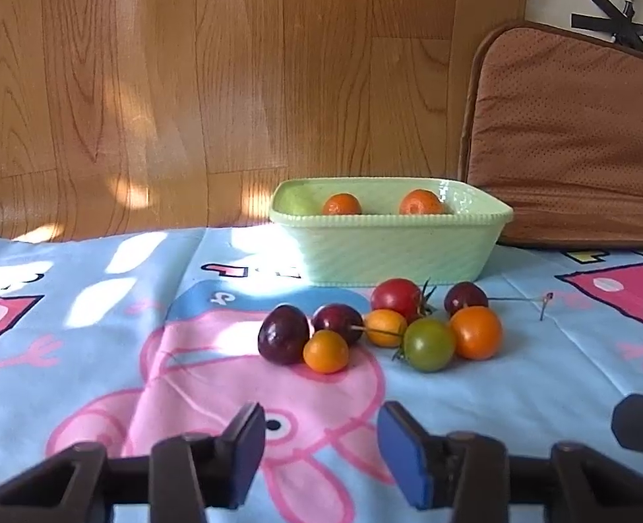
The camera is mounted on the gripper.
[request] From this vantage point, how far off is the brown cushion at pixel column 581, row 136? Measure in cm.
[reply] about 52.4 centimeters
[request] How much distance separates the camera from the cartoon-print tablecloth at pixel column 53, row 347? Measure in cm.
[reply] about 26.3 centimeters
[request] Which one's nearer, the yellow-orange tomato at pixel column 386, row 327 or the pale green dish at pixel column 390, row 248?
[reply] the yellow-orange tomato
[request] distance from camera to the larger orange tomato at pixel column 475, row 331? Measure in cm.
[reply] about 24.1 centimeters
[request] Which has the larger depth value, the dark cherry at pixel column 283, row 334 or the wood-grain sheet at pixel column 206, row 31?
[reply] the wood-grain sheet
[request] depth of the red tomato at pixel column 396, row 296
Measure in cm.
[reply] about 27.3 centimeters
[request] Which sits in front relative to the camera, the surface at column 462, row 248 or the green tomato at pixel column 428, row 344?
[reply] the green tomato at pixel column 428, row 344
